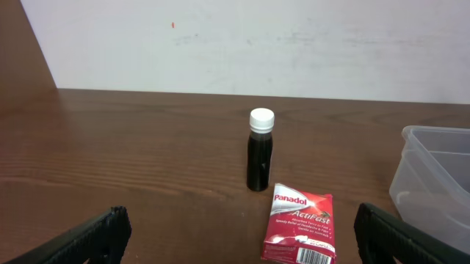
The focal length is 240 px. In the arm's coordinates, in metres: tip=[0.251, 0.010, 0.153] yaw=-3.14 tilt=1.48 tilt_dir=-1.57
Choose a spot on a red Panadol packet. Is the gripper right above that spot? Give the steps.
Red Panadol packet: at (299, 240)
Going straight down, the gripper lands: below the image
Offset right in the image ≈ 0.065 m
Offset up in the image ≈ 0.080 m
Image right, in the arm's axes = (cos(yaw), sin(yaw)) = (cos(-3.14), sin(-3.14)) = (-1.000, -0.002)
Image up, in the arm's axes = (-sin(yaw), cos(yaw)) = (0.002, -1.000)
Move = offset right * image right + offset up * image up = 0.065 * (-1.000, -0.002) + 0.080 * (0.002, -1.000) = (-0.065, -0.080) m
Target = tip + move = (0.251, 0.010) + (-0.065, -0.080) = (0.186, -0.070) m
Length of the move = sqrt((-0.065)^2 + (-0.080)^2) = 0.103 m
Lined up (within 0.02 m)? 0.103 >= 0.02, so no
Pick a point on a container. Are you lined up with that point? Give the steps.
Container: at (429, 189)
Going straight down, the gripper lands: below the image
Offset right in the image ≈ 0.208 m
Offset up in the image ≈ 0.121 m
Image right, in the arm's axes = (cos(yaw), sin(yaw)) = (cos(-3.14), sin(-3.14)) = (-1.000, -0.002)
Image up, in the arm's axes = (-sin(yaw), cos(yaw)) = (0.002, -1.000)
Move = offset right * image right + offset up * image up = 0.208 * (-1.000, -0.002) + 0.121 * (0.002, -1.000) = (-0.208, -0.121) m
Target = tip + move = (0.251, 0.010) + (-0.208, -0.121) = (0.043, -0.111) m
Length of the move = sqrt((-0.208)^2 + (-0.121)^2) = 0.241 m
Lined up (within 0.02 m)? 0.241 >= 0.02, so no
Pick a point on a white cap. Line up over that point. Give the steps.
White cap: at (261, 116)
Going straight down, the gripper lands: below the image
Offset right in the image ≈ 0.031 m
Offset up in the image ≈ 0.192 m
Image right, in the arm's axes = (cos(yaw), sin(yaw)) = (cos(-3.14), sin(-3.14)) = (-1.000, -0.002)
Image up, in the arm's axes = (-sin(yaw), cos(yaw)) = (0.002, -1.000)
Move = offset right * image right + offset up * image up = 0.031 * (-1.000, -0.002) + 0.192 * (0.002, -1.000) = (-0.031, -0.192) m
Target = tip + move = (0.251, 0.010) + (-0.031, -0.192) = (0.220, -0.182) m
Length of the move = sqrt((-0.031)^2 + (-0.192)^2) = 0.194 m
Lined up before moving (within 0.02 m)? 0.194 >= 0.02, so no
